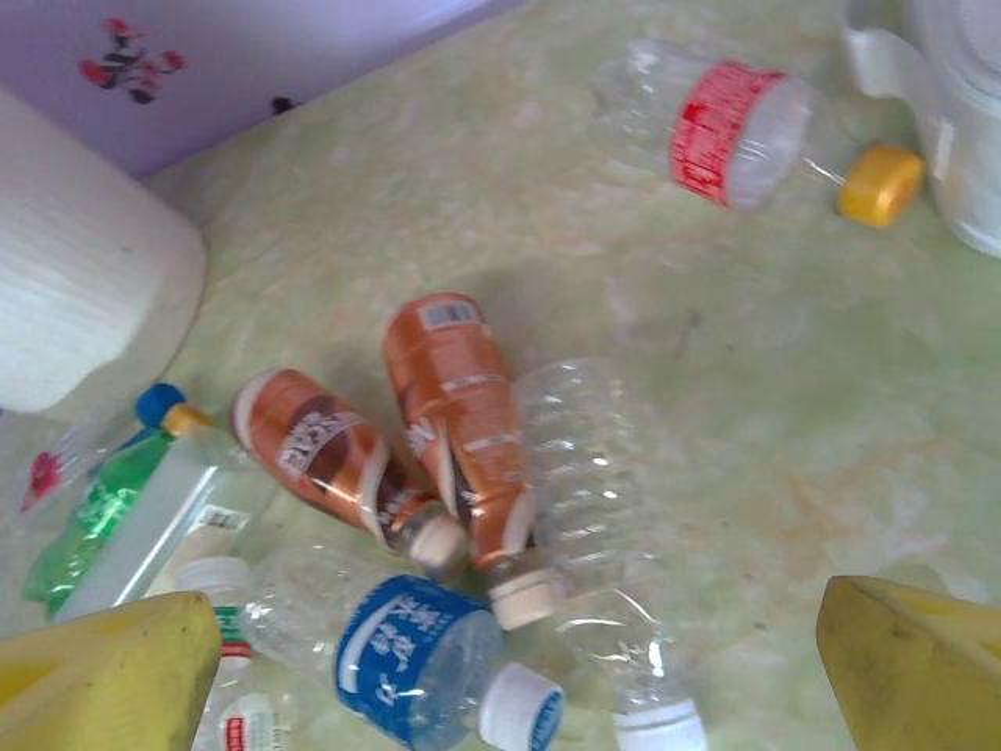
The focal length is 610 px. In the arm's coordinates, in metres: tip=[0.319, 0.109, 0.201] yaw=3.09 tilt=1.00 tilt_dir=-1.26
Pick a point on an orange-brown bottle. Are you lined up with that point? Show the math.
Orange-brown bottle: at (321, 449)
Spot straight below the gripper: (748, 655)
Error right in the image ≈ -0.184 m
Error up in the image ≈ 0.103 m
Image right, in the arm's axes = (cos(yaw), sin(yaw)) = (cos(3.09), sin(3.09)) = (-0.999, 0.052)
Image up, in the arm's axes = (-sin(yaw), cos(yaw)) = (-0.052, -0.999)
Move = error right × image right + error up × image up = -0.184 × (-0.999, 0.052) + 0.103 × (-0.052, -0.999) = (0.178, -0.112) m
Target = tip + move = (0.319, 0.109) + (0.178, -0.112) = (0.497, -0.003) m
Distance to move = √(0.178² + (-0.112)²) = 0.210 m
Lined up (within 0.02 m)? 0.210 ≥ 0.02, so no
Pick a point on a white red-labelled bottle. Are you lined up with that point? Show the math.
White red-labelled bottle: at (724, 125)
Spot straight below the gripper: (748, 655)
Error right in the image ≈ 0.041 m, after correcting for the viewing angle (in raw pixels, the point is left of the landing spot)
Error up in the image ≈ 0.205 m
Image right, in the arm's axes = (cos(yaw), sin(yaw)) = (cos(3.09), sin(3.09)) = (-0.999, 0.052)
Image up, in the arm's axes = (-sin(yaw), cos(yaw)) = (-0.052, -0.999)
Move = error right × image right + error up × image up = 0.041 × (-0.999, 0.052) + 0.205 × (-0.052, -0.999) = (-0.052, -0.203) m
Target = tip + move = (0.319, 0.109) + (-0.052, -0.203) = (0.267, -0.094) m
Distance to move = √((-0.052)² + (-0.203)²) = 0.210 m
Lined up (within 0.02 m)? 0.210 ≥ 0.02, so no
